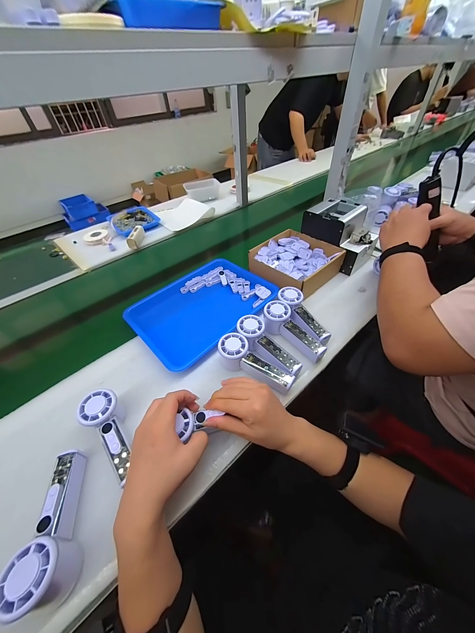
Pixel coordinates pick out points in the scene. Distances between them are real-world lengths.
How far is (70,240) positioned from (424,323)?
1115mm

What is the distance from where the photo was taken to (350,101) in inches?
21.78

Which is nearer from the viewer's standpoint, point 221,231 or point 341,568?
point 341,568

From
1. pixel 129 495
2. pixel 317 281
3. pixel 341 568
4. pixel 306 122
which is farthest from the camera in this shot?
pixel 306 122

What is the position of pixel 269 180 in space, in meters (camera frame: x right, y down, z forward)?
(0.187, -0.798, 1.273)

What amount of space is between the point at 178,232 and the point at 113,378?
0.643 metres

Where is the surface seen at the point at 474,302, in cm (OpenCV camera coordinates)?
(29.1, -1.7, 26.7)

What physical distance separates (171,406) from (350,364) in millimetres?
473

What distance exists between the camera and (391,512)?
314 millimetres

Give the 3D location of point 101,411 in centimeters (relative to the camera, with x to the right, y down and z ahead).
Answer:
(-21.5, 15.1, 34.4)

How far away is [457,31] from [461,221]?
1030 mm

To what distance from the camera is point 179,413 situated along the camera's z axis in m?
0.332

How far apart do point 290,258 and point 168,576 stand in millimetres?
638

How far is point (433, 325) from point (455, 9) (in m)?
1.457

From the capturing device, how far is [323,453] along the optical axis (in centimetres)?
32.7

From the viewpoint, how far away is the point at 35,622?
0.239 metres

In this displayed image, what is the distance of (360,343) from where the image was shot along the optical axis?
21.16 inches

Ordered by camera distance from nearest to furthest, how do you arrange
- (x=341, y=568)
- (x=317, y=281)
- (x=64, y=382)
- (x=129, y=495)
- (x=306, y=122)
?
(x=129, y=495) < (x=341, y=568) < (x=64, y=382) < (x=317, y=281) < (x=306, y=122)

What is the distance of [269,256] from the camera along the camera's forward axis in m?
0.612

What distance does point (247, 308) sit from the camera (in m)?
0.554

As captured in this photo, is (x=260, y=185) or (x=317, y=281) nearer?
(x=317, y=281)

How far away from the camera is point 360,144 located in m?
1.769

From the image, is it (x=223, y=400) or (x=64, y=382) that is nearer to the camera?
(x=223, y=400)
